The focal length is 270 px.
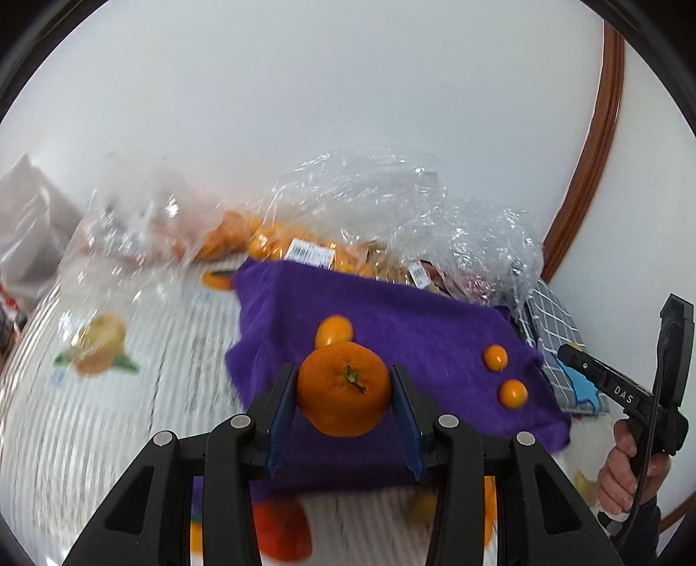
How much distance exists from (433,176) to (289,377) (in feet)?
1.421

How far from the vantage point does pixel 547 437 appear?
0.642ft

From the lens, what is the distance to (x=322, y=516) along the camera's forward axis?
130mm

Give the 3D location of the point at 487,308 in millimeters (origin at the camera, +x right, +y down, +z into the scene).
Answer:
(212, 12, 360)

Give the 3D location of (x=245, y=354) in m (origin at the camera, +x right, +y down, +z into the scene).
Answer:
(-0.069, 0.037, 0.176)

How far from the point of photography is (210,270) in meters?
0.278

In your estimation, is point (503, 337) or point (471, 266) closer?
point (503, 337)

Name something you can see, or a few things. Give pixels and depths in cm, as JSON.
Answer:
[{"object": "tangerine", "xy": [343, 387], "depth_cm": 9.8}, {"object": "purple towel", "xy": [413, 314], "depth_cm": 32.8}]

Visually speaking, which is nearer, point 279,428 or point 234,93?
point 279,428

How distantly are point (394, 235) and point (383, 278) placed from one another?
0.077m

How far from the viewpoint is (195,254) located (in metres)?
0.248

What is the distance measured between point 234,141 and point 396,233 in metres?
0.278

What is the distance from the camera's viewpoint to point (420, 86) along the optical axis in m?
0.315

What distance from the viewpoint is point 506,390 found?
0.816ft

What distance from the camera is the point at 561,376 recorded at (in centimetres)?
31.5

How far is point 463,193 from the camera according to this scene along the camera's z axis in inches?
17.95

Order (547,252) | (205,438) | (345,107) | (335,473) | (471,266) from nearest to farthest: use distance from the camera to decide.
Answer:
(205,438) → (335,473) → (345,107) → (471,266) → (547,252)

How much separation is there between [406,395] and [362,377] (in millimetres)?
19
